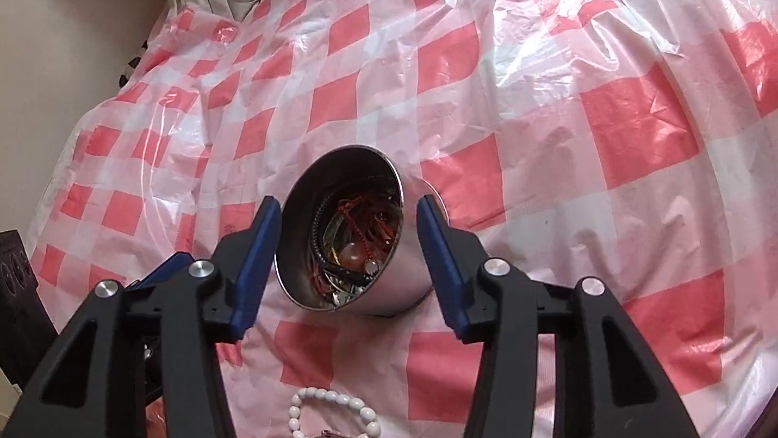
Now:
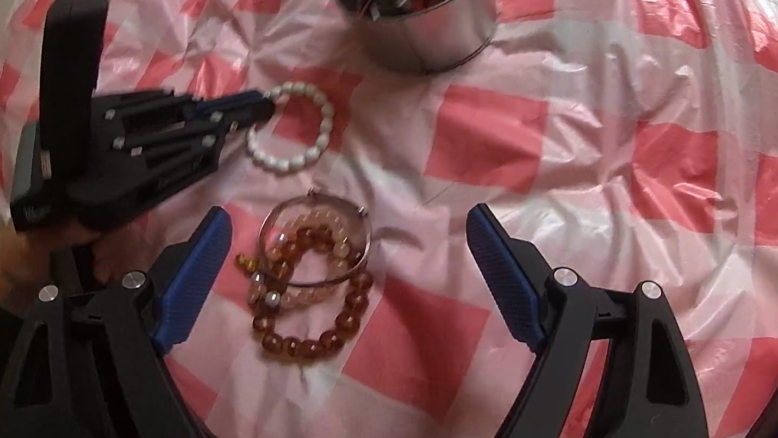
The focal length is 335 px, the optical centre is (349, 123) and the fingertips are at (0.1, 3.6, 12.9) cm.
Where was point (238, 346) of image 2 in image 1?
out of view
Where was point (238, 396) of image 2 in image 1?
out of view
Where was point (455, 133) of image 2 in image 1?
[426, 385]
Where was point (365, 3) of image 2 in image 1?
[312, 270]
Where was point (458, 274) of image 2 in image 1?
out of view
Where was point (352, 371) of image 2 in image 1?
out of view
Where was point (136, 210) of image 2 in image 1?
out of view
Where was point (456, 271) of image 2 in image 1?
out of view
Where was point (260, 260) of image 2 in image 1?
out of view
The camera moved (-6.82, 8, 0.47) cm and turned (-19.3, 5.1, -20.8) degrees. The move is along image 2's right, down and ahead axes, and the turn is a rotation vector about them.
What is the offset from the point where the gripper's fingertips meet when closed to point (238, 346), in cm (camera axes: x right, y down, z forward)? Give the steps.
Same point in image 1: out of view, so can't triangulate
Depth by eye ~ 14.5 cm
Right of the camera ~ -6.0 cm
Down from the camera ~ 12.1 cm
Offset = (right, down, depth) - fingertips = (-6.0, 12.1, 14.5) - (0.1, 3.6, 12.9) = (-6.1, 8.5, 1.6) cm
Between the fingers? no
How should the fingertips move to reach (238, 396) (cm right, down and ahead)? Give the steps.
Same point in image 1: out of view, so can't triangulate
Depth by eye ~ 12.8 cm
Right of the camera ~ -6.0 cm
Down from the camera ~ 14.8 cm
Offset = (right, down, depth) - fingertips = (-6.0, 14.8, 12.8) - (0.1, 3.6, 12.9) = (-6.1, 11.2, -0.1) cm
Between the fingers? no
